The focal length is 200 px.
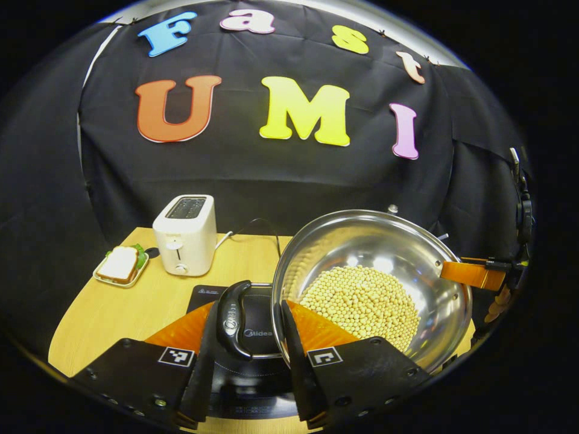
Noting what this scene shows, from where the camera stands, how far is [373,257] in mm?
269

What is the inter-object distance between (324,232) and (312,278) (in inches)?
2.60

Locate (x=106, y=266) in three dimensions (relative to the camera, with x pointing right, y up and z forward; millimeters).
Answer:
(-446, -143, 300)

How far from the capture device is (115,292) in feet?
0.911

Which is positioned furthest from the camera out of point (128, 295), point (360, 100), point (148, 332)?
point (360, 100)

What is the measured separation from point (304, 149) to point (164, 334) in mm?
697

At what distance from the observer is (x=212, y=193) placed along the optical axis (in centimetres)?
64.4

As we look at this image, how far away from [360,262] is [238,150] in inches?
21.77

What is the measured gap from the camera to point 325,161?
2.291 feet

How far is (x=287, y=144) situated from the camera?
0.640 meters

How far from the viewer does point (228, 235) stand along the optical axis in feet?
2.033

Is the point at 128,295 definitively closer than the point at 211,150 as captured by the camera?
Yes

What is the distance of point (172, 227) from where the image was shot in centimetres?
34.2

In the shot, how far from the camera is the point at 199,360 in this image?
0.182ft

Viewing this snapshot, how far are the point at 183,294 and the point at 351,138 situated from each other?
80.3cm

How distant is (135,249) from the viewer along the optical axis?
1.251 ft

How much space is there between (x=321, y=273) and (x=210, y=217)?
0.342 meters

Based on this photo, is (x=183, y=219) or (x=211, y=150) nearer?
(x=183, y=219)

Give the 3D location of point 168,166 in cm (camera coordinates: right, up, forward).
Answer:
(-41.0, 20.5, 55.1)

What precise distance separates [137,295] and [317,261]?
40.2 cm

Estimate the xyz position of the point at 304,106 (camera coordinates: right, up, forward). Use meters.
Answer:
(0.074, 0.450, 0.590)

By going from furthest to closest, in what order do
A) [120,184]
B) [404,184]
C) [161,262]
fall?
[404,184] → [120,184] → [161,262]

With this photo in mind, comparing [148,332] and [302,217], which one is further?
[302,217]
